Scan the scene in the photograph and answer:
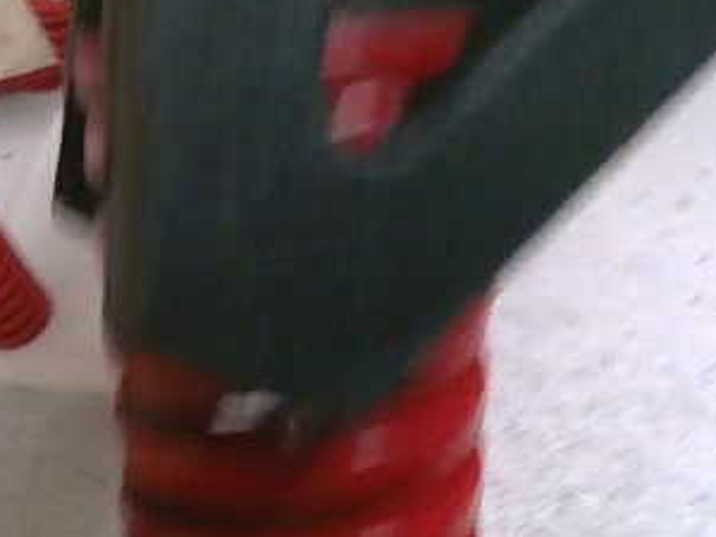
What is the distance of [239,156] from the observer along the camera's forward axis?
53 millimetres

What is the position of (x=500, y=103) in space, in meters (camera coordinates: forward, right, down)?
(0.058, 0.008, -0.010)

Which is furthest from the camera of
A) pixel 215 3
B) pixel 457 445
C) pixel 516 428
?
pixel 516 428

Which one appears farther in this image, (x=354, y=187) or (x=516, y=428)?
(x=516, y=428)

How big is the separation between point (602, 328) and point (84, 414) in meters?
0.175

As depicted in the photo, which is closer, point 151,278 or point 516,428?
point 151,278

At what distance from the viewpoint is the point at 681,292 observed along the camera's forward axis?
1.026 ft

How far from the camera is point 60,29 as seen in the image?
1.156 ft

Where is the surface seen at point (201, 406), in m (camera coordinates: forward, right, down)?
(0.064, -0.011, 0.010)

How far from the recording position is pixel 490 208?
60mm

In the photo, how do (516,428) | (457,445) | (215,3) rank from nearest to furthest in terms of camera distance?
(215,3)
(457,445)
(516,428)

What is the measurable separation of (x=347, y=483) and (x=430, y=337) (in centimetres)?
1.3

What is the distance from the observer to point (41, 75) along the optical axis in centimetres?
41.4

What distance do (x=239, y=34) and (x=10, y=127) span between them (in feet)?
1.294

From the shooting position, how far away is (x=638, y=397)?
0.293 metres

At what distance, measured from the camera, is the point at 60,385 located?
322 millimetres

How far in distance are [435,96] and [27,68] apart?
0.395 meters

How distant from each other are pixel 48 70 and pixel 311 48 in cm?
39.6

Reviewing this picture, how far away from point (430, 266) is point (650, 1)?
0.021 m

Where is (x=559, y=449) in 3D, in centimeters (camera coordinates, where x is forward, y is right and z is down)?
(28.5, 5.9, 5.4)

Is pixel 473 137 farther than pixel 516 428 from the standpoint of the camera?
No

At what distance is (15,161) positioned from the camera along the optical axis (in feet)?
1.292

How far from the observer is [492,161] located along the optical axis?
0.193 ft
